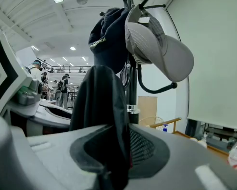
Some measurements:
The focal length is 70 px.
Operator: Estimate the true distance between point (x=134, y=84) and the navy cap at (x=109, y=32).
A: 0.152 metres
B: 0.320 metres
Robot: A
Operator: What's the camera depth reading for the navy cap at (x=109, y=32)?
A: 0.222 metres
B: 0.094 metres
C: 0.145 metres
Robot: C
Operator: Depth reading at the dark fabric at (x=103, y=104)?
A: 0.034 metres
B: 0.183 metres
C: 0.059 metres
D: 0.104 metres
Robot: D
